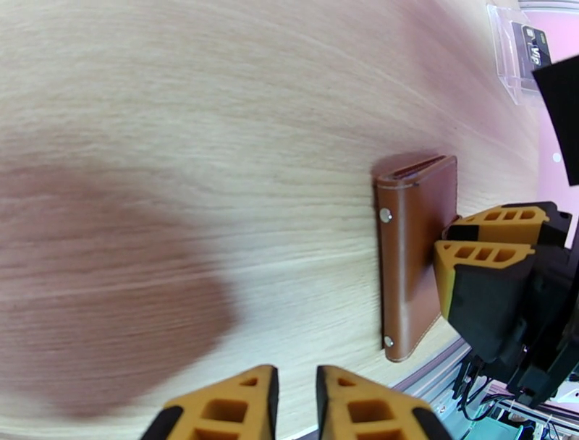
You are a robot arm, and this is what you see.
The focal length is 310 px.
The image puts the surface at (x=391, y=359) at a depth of 0.162 metres.
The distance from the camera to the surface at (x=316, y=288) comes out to 0.124 metres.
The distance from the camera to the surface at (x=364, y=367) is 0.159 metres.
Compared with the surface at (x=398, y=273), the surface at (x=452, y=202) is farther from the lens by 0.025 metres.
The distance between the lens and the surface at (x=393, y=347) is 0.156 metres.
